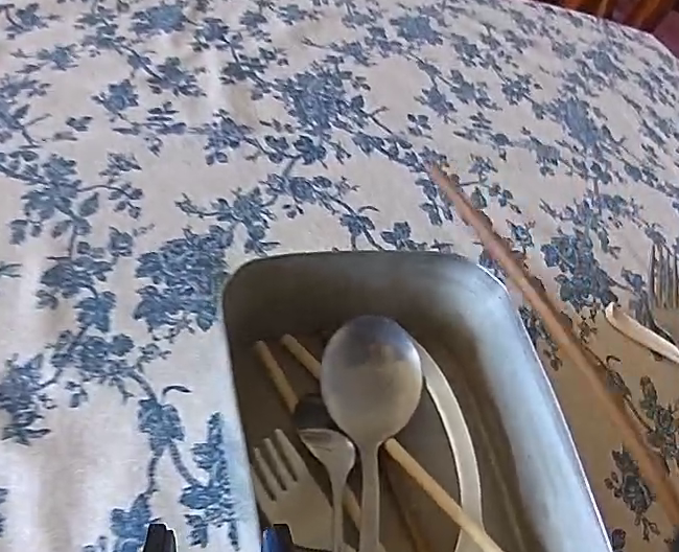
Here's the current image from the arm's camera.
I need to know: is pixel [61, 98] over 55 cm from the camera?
no
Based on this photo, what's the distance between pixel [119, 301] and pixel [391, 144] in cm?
21.3 cm
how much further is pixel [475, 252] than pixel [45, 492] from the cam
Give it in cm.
14.9 cm
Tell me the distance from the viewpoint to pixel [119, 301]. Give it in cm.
29.2 cm
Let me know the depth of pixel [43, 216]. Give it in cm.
32.0 cm
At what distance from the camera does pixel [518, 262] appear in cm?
36.9 cm
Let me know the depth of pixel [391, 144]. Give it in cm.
42.0 cm
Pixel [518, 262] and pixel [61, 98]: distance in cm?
31.5 cm
